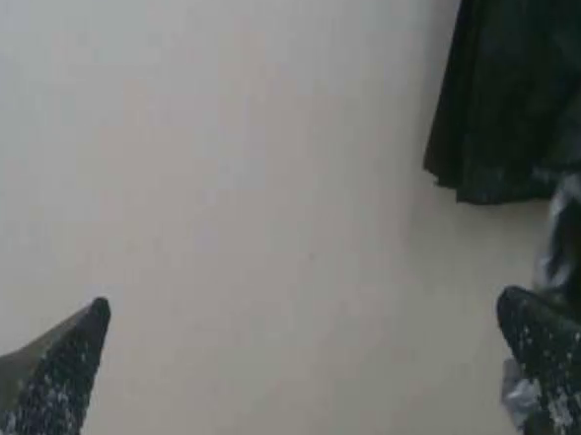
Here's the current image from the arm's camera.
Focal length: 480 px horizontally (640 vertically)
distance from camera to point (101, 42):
48.3 centimeters
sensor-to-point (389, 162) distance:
51.0 centimeters
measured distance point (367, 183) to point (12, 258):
41.3 centimeters
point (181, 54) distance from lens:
48.5 centimeters
